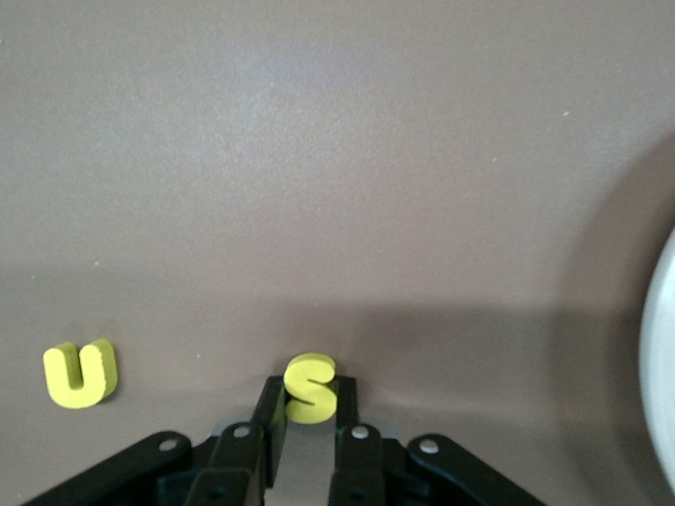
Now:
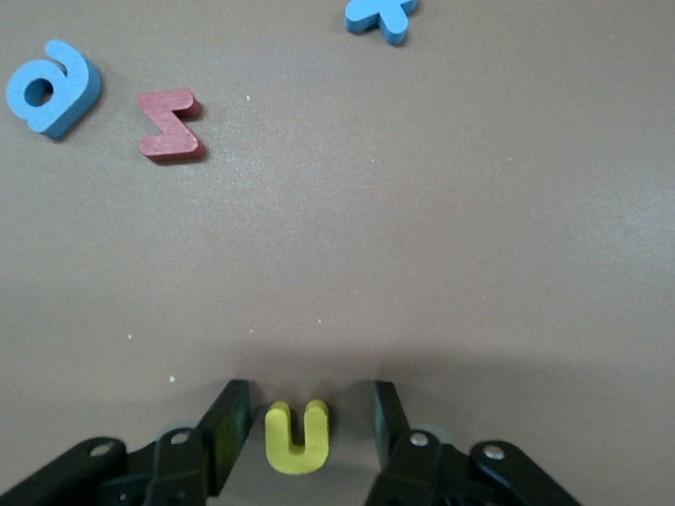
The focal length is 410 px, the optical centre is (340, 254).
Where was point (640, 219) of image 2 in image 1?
[413, 138]
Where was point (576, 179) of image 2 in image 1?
[343, 100]
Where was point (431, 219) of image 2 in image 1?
[197, 154]
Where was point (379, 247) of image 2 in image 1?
[147, 186]
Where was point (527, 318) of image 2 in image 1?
[299, 248]
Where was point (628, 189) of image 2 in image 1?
[399, 106]
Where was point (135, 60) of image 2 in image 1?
out of view
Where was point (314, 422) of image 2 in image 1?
[89, 359]
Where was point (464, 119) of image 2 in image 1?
[224, 46]
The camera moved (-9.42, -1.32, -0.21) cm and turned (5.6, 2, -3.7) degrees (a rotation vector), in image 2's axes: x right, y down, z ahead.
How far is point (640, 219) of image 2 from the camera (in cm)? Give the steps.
Match in image 1: (413, 138)
Lens distortion: small
Without the rotation = (413, 138) rotated by (-5.6, -2, 3.7) degrees = (403, 185)
Disparity in x = 403 - 640 = -237 px
Pixels from centre = 403 - 340 = 63 px
Depth = (focal length * move right - pixels from centre * move ahead) / disparity = (410 * (-9.42) - 63 * (-0.21)) / (-237) = (-3862.2 - (-13.23)) / (-237) = -3848.97 / (-237) = 16.2 cm
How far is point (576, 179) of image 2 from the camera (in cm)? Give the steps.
Match in image 1: (343, 100)
Lens distortion: small
Without the rotation = (343, 100) rotated by (-5.6, -2, 3.7) degrees = (337, 144)
Disparity in x = 337 - 576 = -239 px
Pixels from centre = 337 - 340 = -3 px
Depth = (focal length * move right - pixels from centre * move ahead) / disparity = (410 * (-9.42) - (-3) * (-0.21)) / (-239) = (-3862.2 - 0.63) / (-239) = -3862.83 / (-239) = 16.2 cm
